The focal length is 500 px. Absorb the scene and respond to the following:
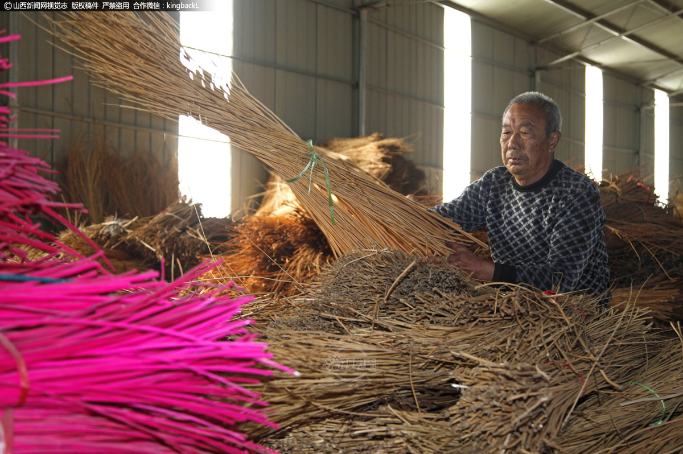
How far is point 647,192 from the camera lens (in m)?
2.89

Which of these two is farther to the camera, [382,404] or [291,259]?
[291,259]

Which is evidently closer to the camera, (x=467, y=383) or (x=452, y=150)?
(x=467, y=383)

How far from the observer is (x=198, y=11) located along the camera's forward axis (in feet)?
19.7

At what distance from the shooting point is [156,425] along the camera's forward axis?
590 millimetres

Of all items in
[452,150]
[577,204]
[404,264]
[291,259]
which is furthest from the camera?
[452,150]

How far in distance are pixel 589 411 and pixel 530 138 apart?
0.98 meters

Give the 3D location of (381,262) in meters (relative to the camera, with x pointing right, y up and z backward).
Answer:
(0.10, -0.09, -1.21)

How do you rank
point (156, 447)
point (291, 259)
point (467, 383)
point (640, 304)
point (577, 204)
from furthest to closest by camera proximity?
1. point (291, 259)
2. point (640, 304)
3. point (577, 204)
4. point (467, 383)
5. point (156, 447)

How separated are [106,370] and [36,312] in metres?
0.11

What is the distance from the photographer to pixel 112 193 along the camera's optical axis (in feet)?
15.7

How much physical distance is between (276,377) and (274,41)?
6.54 m

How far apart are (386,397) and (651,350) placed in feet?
2.87

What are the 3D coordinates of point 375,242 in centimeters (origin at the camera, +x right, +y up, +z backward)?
(11, -5, -161)

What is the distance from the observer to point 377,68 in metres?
7.70

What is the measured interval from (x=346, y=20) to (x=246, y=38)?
1732mm

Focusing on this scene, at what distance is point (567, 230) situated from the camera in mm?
1601

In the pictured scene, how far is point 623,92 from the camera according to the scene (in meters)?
12.5

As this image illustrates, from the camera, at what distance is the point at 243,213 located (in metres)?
5.79

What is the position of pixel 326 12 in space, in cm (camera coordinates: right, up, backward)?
(-21, 306, -711)

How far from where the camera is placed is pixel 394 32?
7891mm

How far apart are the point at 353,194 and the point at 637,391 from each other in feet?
3.24
